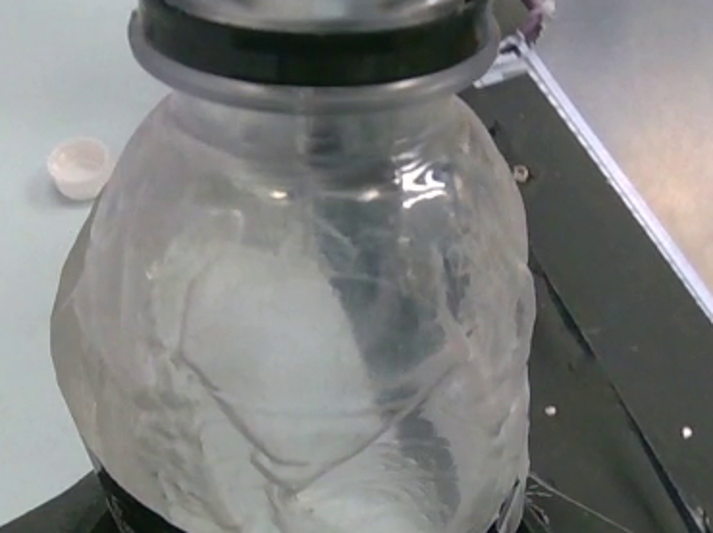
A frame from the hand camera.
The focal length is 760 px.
1. Are my fingertips within 20 centimeters of the bottle at (293, 312)? Reply YES or NO.
YES
